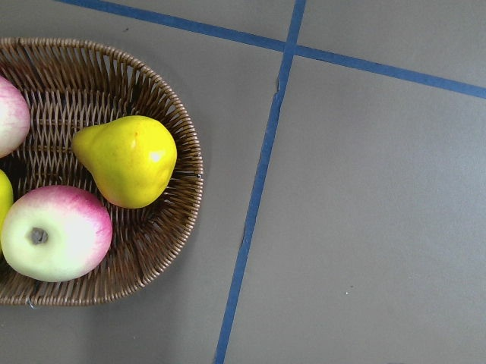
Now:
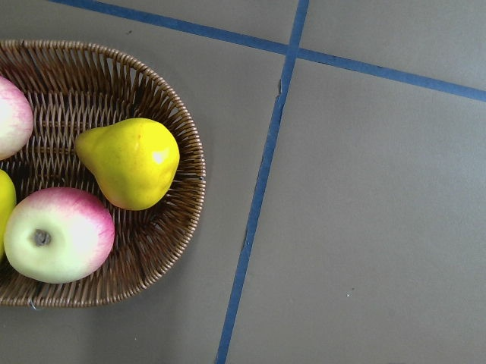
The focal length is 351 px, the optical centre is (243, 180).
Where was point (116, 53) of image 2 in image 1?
[112, 50]
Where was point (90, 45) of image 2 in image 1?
[86, 42]
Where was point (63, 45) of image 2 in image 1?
[59, 43]
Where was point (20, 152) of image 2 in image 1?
[16, 150]
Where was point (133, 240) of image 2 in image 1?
[131, 238]
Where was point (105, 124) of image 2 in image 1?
[102, 122]
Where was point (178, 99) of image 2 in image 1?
[175, 97]
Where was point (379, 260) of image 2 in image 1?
[378, 257]
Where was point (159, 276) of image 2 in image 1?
[157, 274]
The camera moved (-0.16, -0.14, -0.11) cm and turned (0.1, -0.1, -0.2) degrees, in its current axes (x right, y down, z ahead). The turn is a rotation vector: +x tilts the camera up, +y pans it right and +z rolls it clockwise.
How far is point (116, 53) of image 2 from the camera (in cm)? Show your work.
Match in image 1: (112, 50)
Lens distortion: small
With the camera's turn undone = (112, 50) rotated by (-0.1, 0.1, 0.2) degrees = (113, 50)
Parallax in x = 113 - 116 = -3 px, too small to triangulate
Estimated depth ≈ 30.0 cm
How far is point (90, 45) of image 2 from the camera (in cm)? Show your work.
Match in image 1: (86, 42)
Lens distortion: small
With the camera's turn undone = (86, 42) rotated by (-0.1, 0.1, 0.2) degrees = (87, 42)
Parallax in x = 87 - 90 = -3 px, too small to triangulate
Estimated depth ≈ 29.8 cm
